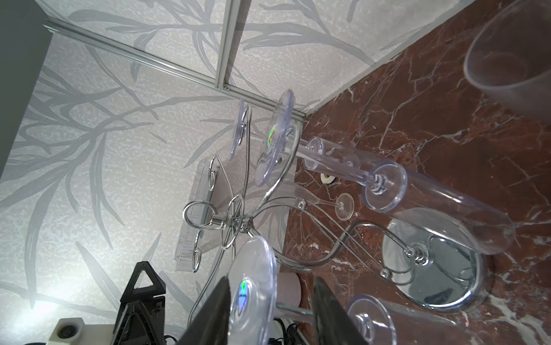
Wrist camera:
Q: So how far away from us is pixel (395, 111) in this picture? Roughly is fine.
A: ~0.43 metres
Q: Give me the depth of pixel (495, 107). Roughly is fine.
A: ~0.28 metres
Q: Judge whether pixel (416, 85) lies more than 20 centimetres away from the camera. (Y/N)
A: Y
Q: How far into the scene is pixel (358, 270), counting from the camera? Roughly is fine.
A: ~0.43 metres
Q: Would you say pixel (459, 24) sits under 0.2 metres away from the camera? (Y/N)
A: N
